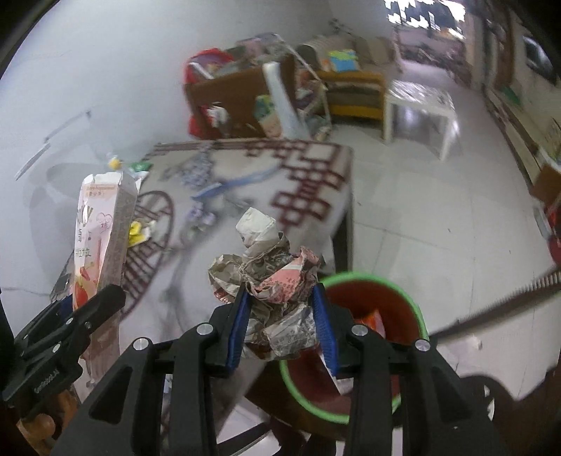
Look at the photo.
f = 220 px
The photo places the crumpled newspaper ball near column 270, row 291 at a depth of 10.4 centimeters.
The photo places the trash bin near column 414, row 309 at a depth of 28.8 centimeters.
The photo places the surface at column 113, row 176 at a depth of 11.2 centimeters.
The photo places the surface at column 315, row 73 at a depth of 136.7 centimeters.
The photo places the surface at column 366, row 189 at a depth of 131.0 centimeters.
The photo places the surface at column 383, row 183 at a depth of 129.9 centimeters.
